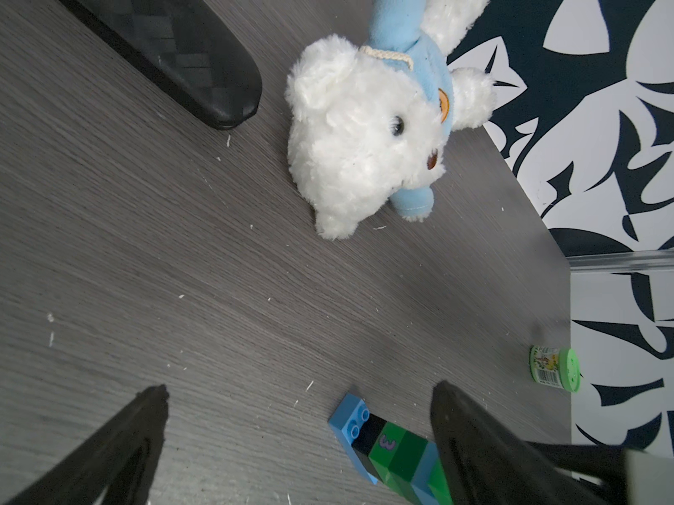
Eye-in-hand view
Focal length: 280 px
(1) How far is the blue brick located at (346, 421) from the end effector fingertips, in centimetres?
Solution: 17.8
